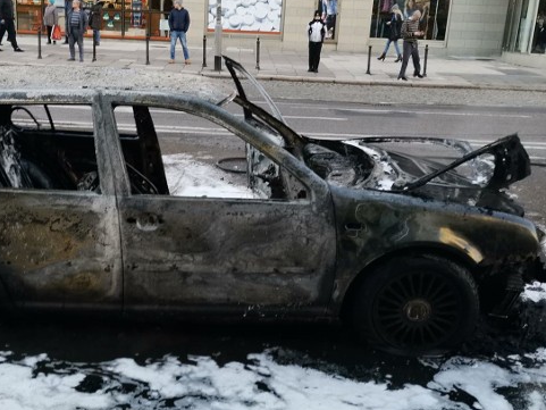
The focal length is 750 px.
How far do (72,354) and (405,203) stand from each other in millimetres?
2190

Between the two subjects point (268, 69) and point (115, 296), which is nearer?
point (115, 296)

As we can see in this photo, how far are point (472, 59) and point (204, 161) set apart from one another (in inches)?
874

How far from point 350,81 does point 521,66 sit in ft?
32.4

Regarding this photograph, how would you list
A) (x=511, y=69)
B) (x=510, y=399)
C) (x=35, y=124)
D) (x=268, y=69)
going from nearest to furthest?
(x=510, y=399)
(x=35, y=124)
(x=268, y=69)
(x=511, y=69)

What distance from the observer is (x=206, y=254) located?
14.5 feet

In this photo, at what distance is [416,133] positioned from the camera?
13.0 m

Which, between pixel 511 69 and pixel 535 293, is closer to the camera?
pixel 535 293

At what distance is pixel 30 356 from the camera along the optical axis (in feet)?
14.2

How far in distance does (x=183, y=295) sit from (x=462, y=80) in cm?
1908

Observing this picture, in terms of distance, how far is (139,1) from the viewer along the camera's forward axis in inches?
1148

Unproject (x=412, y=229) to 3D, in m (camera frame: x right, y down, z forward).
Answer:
(0.81, 0.15, 4.48)

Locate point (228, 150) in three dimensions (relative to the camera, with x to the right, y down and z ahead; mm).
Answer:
(-608, -736, 10182)

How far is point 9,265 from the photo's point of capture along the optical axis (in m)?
4.37

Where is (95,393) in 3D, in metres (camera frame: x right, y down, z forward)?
(-0.97, 1.03, 3.98)

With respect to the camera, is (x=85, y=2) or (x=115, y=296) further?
(x=85, y=2)

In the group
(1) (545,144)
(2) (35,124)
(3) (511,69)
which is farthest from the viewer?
(3) (511,69)

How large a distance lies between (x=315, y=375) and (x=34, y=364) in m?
1.64

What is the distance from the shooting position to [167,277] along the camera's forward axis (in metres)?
4.41

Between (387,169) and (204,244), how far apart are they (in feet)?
4.72

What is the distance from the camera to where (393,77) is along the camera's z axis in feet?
72.0

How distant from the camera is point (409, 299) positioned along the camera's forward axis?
4.62m

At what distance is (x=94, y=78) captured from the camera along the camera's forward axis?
16.0 feet
